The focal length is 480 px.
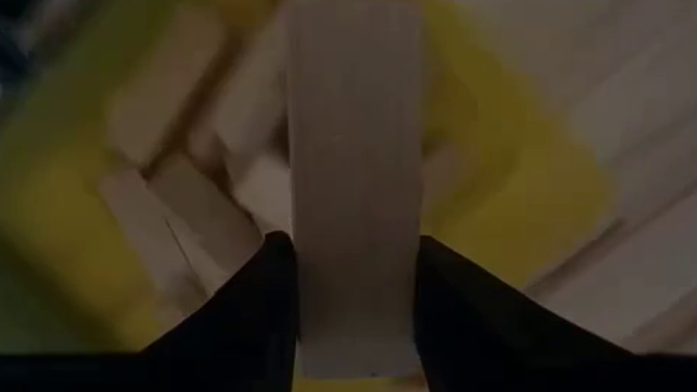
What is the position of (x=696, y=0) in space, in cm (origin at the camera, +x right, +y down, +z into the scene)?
(15.6, -8.8, 22.1)

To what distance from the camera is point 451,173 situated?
8.53 inches

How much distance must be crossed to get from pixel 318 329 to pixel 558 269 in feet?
0.626

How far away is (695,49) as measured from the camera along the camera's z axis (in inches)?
8.90

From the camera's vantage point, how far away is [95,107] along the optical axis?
23.0cm

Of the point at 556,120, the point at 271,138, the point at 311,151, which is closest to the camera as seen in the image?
the point at 311,151

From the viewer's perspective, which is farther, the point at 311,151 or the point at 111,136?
the point at 111,136

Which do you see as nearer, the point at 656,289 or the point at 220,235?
the point at 220,235

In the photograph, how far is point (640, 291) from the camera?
0.255m

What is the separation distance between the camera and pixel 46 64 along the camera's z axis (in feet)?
0.658

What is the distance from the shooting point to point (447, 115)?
0.235 meters

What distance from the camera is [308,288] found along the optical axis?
0.099m

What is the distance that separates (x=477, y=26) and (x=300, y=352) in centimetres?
18.2

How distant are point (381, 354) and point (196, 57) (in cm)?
15.9

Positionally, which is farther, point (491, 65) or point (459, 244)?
point (459, 244)

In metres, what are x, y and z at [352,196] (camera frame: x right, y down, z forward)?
(0.001, 0.000, 0.096)

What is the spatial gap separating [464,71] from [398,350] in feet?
0.533

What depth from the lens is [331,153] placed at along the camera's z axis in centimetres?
9.4

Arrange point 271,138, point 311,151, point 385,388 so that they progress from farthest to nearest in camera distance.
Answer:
point 385,388 → point 271,138 → point 311,151

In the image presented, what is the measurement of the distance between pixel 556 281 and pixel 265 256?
207mm

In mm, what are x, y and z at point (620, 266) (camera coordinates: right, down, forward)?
(137, 36, 252)

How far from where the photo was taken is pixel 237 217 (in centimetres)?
22.6

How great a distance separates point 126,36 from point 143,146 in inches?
1.95
